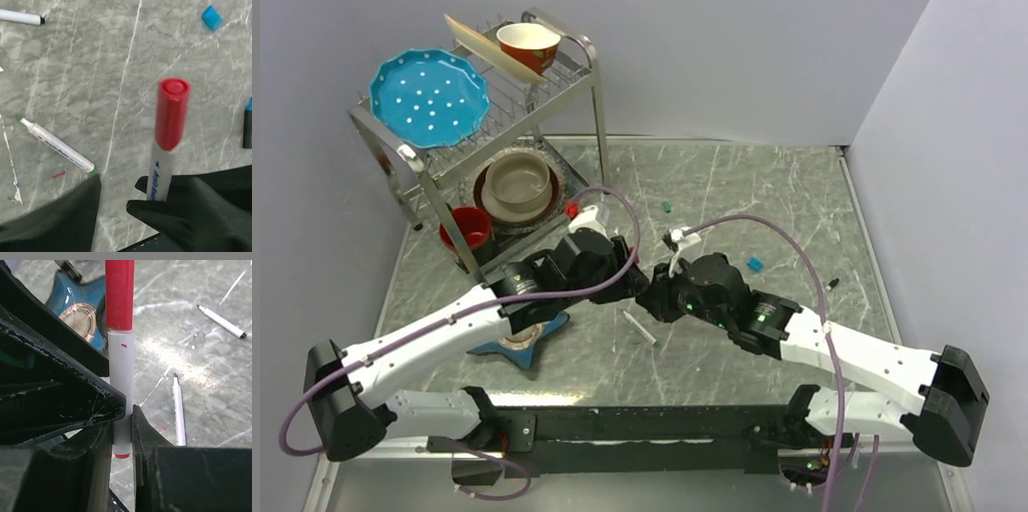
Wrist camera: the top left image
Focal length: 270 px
- Before I do anything, I need to know how wide the blue cap at (212, 17) is. Measure in millimeters. Roughly is fine. Leave out the unit.
= 36
